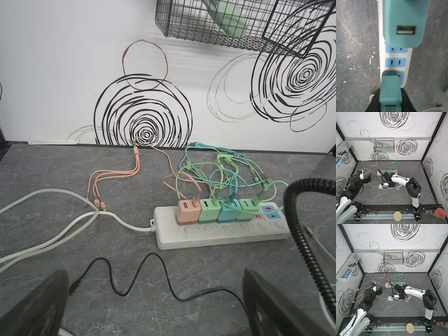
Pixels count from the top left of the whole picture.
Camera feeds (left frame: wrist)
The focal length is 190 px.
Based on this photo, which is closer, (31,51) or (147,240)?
(147,240)

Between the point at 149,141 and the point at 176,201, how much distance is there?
253 mm

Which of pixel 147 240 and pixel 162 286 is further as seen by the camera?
pixel 147 240

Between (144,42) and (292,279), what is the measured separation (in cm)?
58.6

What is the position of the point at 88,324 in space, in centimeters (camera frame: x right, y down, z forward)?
(-11.6, 21.5, 26.3)

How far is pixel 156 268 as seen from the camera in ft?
1.112

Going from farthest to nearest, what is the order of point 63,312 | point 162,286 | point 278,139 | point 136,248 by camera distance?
point 278,139 > point 136,248 > point 162,286 > point 63,312

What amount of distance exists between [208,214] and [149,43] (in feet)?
1.350

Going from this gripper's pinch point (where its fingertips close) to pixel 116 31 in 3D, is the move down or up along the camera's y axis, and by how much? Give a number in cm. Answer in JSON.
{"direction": "up", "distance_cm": 35.7}

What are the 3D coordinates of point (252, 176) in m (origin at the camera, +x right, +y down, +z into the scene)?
(0.253, 0.025, 0.586)

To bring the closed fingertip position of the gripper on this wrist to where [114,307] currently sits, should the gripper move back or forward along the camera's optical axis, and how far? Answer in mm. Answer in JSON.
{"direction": "forward", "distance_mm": 192}

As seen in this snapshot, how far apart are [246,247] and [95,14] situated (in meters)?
0.586

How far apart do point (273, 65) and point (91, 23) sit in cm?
49.8

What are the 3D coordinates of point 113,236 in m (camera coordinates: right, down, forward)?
(-0.110, 0.128, 0.367)

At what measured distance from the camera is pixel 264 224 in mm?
420

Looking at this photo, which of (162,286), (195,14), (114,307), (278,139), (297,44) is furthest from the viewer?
(278,139)

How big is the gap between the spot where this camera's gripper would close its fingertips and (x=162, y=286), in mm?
265

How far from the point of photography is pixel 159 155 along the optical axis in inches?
22.80

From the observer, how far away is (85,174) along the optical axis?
1.539 ft

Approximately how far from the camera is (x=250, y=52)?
0.530 metres

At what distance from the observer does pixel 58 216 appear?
37.4cm

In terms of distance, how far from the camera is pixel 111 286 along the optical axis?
0.996 ft

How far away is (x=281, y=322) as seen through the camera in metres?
0.068

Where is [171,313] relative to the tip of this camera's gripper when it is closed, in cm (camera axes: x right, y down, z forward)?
(1.2, 16.3, 20.1)

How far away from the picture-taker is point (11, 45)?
0.424 m

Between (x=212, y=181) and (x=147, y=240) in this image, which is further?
(x=212, y=181)

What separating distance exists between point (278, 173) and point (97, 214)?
0.559 meters
